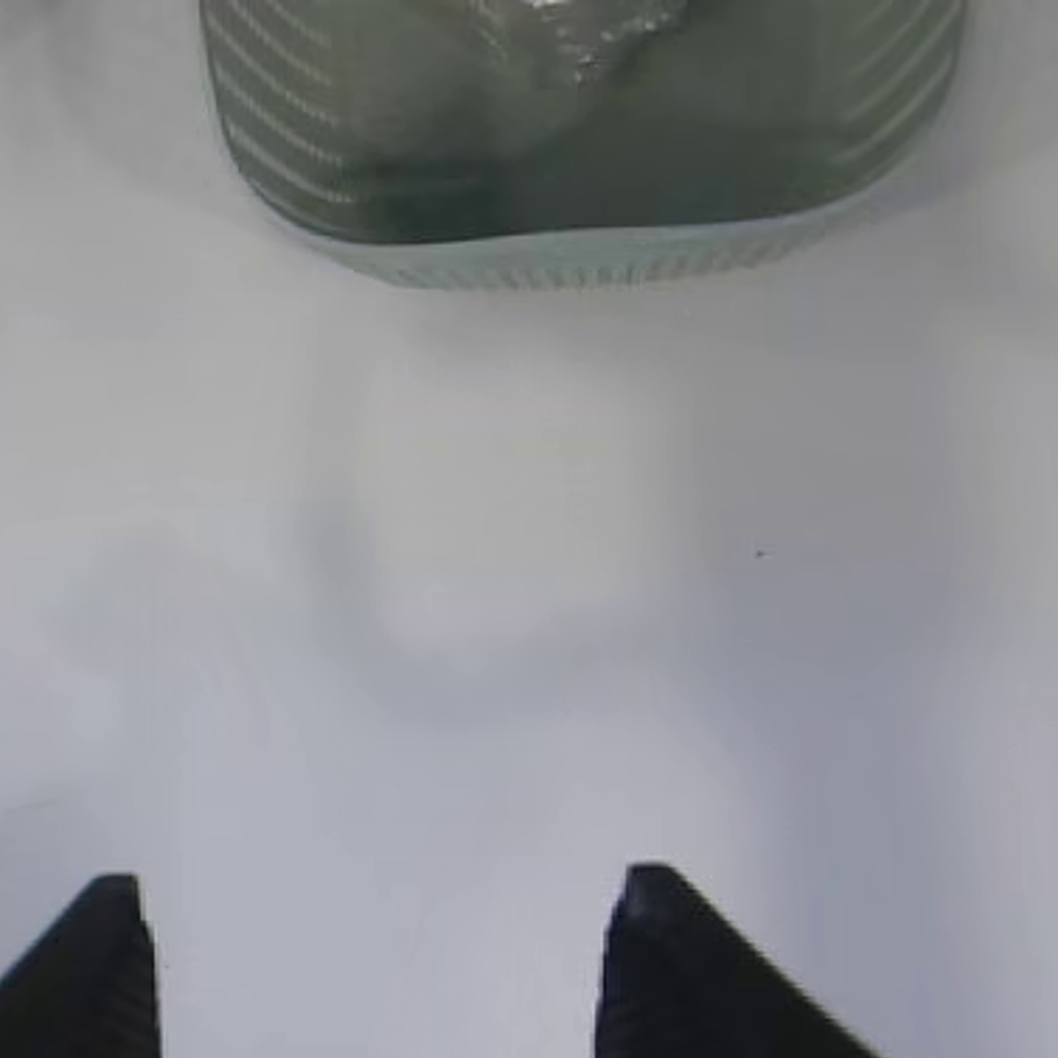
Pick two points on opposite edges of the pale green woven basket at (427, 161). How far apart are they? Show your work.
Physical size ≈ 13.7 cm
Edges: (228, 144), (916, 144)
Apparent size = 916 − 228 = 688 px
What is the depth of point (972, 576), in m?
0.344
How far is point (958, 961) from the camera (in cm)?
34.6
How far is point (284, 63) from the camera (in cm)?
32.6
